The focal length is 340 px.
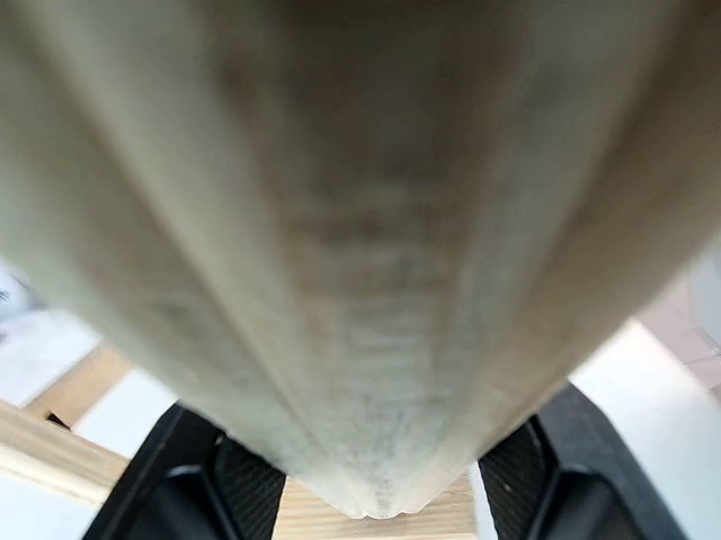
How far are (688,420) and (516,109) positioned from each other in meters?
0.284

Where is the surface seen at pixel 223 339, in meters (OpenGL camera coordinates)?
(-0.020, -0.006, -0.045)

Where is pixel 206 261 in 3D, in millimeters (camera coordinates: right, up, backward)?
(-18, 3, -38)

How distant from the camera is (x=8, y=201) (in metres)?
0.034

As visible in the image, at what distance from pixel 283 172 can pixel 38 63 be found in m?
0.023

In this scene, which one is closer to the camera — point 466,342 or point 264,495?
point 466,342

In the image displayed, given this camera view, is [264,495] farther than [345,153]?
Yes

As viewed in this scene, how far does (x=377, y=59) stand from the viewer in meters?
0.028

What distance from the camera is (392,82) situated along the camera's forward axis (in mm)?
29

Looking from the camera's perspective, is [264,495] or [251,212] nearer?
[251,212]

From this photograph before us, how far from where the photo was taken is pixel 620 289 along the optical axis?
0.042 m

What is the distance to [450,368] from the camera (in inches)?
1.92

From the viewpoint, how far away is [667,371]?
0.248 metres

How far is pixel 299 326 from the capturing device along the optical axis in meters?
0.043

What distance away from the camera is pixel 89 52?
0.029 metres

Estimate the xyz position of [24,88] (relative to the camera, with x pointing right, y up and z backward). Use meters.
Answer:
(-0.031, 0.018, -0.030)

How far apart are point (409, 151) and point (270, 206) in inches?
0.58

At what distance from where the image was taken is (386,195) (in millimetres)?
34

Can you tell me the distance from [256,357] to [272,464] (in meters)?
0.034

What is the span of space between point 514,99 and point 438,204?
0.035 ft

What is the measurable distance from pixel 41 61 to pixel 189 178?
0.015 metres
